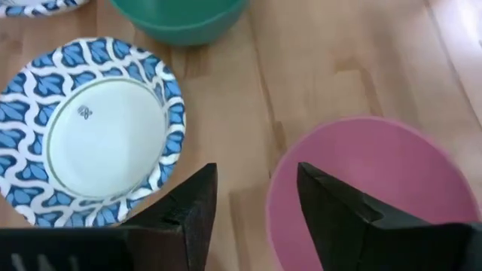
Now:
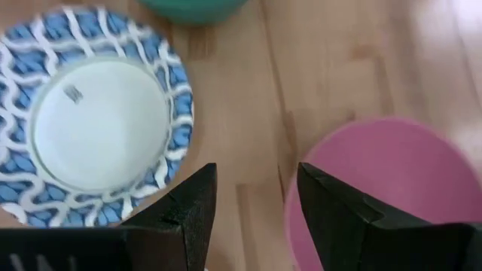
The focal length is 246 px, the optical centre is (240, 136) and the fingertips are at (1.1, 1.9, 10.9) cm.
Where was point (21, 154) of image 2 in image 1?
[36, 164]
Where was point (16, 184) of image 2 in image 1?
[30, 189]
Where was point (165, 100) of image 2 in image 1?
[162, 114]
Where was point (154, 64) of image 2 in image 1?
[152, 81]
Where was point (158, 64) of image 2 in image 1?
[155, 81]
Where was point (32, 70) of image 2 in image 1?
[51, 91]
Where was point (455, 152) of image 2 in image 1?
[436, 150]
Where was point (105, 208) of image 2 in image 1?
[104, 210]
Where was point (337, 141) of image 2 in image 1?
[317, 138]
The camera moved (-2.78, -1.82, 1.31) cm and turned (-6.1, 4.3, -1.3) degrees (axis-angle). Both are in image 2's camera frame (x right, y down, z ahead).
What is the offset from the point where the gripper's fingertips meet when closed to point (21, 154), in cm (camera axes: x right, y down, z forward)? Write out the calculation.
Match in image 1: (36, 164)
Lens distortion: small
Without the rotation = (36, 164) rotated by (6.1, -4.3, 1.3) degrees = (4, 134)
Parallax in y = 134 − 154 = -20 px
Pixels from centre = 134 − 136 = -2 px
Depth = (focal length × move down − pixels from centre × move ahead) ÷ parallax = (246 × (-1.82) − (-2) × 1.31) ÷ (-20) = (-447.72 − (-2.62)) ÷ (-20) = -445.1 ÷ (-20) = 22.3 cm
Right of the camera ≈ -20.2 cm
Down from the camera ≈ 1.7 cm
Offset = (right, down, depth) − fingertips = (-20.2, 1.7, 22.3) − (1.1, 1.9, 10.9) = (-21.3, -0.2, 11.4) cm
Between the fingers? no
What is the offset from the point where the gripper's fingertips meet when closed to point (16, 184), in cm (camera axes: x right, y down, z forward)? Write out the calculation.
Match in image 1: (30, 189)
Lens distortion: small
Without the rotation = (30, 189) rotated by (6.1, -4.3, 1.3) degrees = (-1, 160)
Parallax in y = 160 − 184 = -24 px
Pixels from centre = 160 − 136 = 24 px
Depth = (focal length × move down − pixels from centre × move ahead) ÷ parallax = (246 × (-1.82) − 24 × 1.31) ÷ (-24) = (-447.72 − 31.44) ÷ (-24) = -479.16 ÷ (-24) = 20.0 cm
Right of the camera ≈ -18.5 cm
Down from the camera ≈ 3.9 cm
Offset = (right, down, depth) − fingertips = (-18.5, 3.9, 20.0) − (1.1, 1.9, 10.9) = (-19.6, 2.0, 9.1) cm
Between the fingers? no
